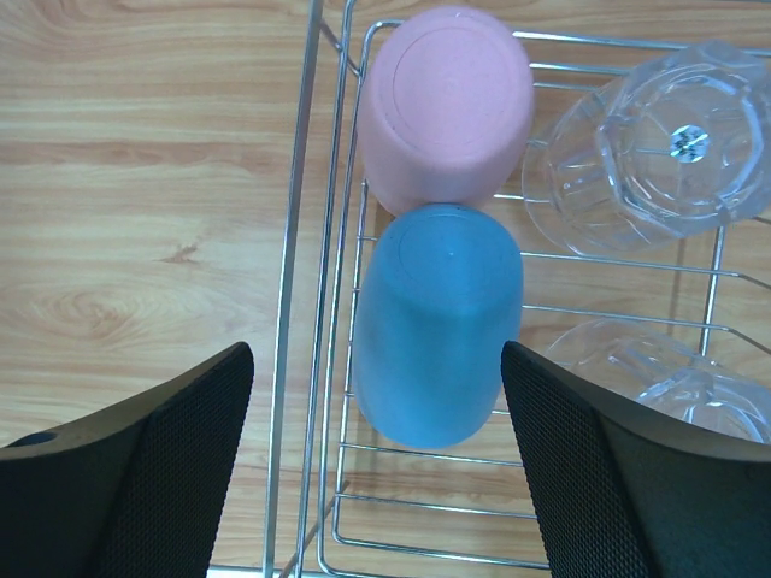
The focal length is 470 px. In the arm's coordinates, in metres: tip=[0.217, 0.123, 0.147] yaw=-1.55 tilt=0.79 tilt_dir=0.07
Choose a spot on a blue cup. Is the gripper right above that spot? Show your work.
Blue cup: at (440, 320)
Spot straight below the gripper: (389, 303)
Offset right in the image ≈ 0.020 m
Offset up in the image ≈ 0.009 m (as if seen from straight overhead; perspective puts the point's pixel below the landing spot)
Image right, in the arm's axes = (cos(yaw), sin(yaw)) = (cos(-1.55), sin(-1.55)) = (0.021, -1.000)
Image up, in the arm's axes = (-sin(yaw), cos(yaw)) = (1.000, 0.021)
Move = offset right * image right + offset up * image up = 0.020 * (0.021, -1.000) + 0.009 * (1.000, 0.021) = (0.009, -0.020) m
Goal = tip + move = (0.217, 0.123) + (0.009, -0.020) = (0.226, 0.103) m
Length of the move = sqrt(0.009^2 + (-0.020)^2) = 0.022 m
Lined up (within 0.02 m)? 0.022 >= 0.02, so no
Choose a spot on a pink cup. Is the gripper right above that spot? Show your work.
Pink cup: at (446, 108)
Spot straight below the gripper: (389, 303)
Offset right in the image ≈ 0.022 m
Offset up in the image ≈ 0.077 m
Image right, in the arm's axes = (cos(yaw), sin(yaw)) = (cos(-1.55), sin(-1.55)) = (0.021, -1.000)
Image up, in the arm's axes = (-sin(yaw), cos(yaw)) = (1.000, 0.021)
Move = offset right * image right + offset up * image up = 0.022 * (0.021, -1.000) + 0.077 * (1.000, 0.021) = (0.077, -0.020) m
Goal = tip + move = (0.217, 0.123) + (0.077, -0.020) = (0.294, 0.103) m
Length of the move = sqrt(0.077^2 + (-0.020)^2) = 0.080 m
Lined up (within 0.02 m)? 0.080 >= 0.02, so no
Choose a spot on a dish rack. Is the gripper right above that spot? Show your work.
Dish rack: at (290, 240)
Spot straight below the gripper: (389, 303)
Offset right in the image ≈ -0.034 m
Offset up in the image ≈ 0.036 m
Image right, in the arm's axes = (cos(yaw), sin(yaw)) = (cos(-1.55), sin(-1.55)) = (0.021, -1.000)
Image up, in the arm's axes = (-sin(yaw), cos(yaw)) = (1.000, 0.021)
Move = offset right * image right + offset up * image up = -0.034 * (0.021, -1.000) + 0.036 * (1.000, 0.021) = (0.035, 0.035) m
Goal = tip + move = (0.217, 0.123) + (0.035, 0.035) = (0.252, 0.158) m
Length of the move = sqrt(0.035^2 + 0.035^2) = 0.049 m
Lined up (within 0.02 m)? 0.049 >= 0.02, so no
